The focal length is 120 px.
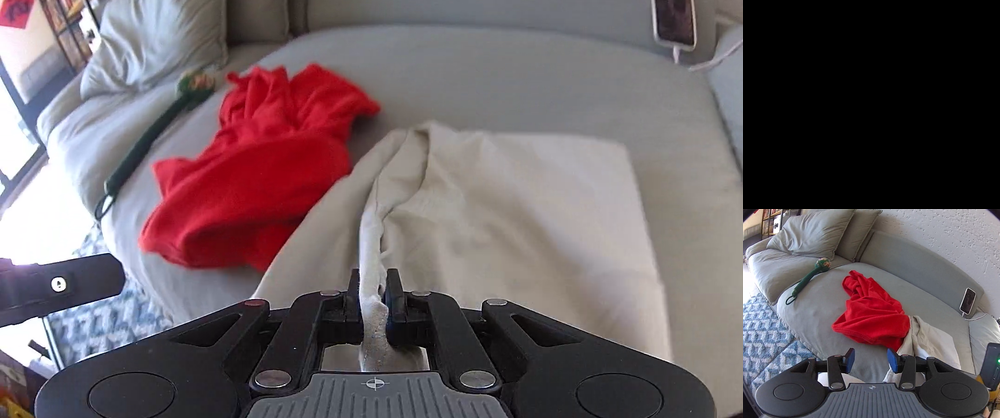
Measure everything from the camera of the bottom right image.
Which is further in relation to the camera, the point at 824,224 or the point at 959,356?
the point at 824,224

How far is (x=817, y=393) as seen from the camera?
47 millimetres

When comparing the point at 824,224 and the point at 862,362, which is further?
the point at 824,224

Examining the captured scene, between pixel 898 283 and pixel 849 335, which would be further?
pixel 898 283

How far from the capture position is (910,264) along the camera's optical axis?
0.697m

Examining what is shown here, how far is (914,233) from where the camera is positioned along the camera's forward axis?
694mm

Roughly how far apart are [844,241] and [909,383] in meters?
0.865

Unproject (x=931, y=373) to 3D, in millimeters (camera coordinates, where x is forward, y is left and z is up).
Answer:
(66, -41, -40)

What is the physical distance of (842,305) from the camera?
350 millimetres

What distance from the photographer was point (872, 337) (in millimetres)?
226

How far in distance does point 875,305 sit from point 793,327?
0.256m

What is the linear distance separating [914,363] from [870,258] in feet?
2.698

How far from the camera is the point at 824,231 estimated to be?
24.10 inches

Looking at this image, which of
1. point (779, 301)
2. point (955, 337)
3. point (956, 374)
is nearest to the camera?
point (956, 374)

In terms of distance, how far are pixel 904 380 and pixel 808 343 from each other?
0.315 metres

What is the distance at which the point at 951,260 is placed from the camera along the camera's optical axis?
65.6 cm

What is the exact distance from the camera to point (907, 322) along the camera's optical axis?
0.270 meters

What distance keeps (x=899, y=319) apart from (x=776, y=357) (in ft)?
2.236

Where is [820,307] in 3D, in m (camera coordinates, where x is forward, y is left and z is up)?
(0.322, 0.148, 0.018)

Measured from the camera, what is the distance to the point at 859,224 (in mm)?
664

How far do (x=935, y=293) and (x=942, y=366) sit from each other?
709 millimetres

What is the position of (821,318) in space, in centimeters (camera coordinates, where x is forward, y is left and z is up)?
(30.0, 13.2, -1.2)

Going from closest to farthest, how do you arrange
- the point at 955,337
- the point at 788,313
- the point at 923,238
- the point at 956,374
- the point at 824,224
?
the point at 956,374, the point at 788,313, the point at 955,337, the point at 824,224, the point at 923,238
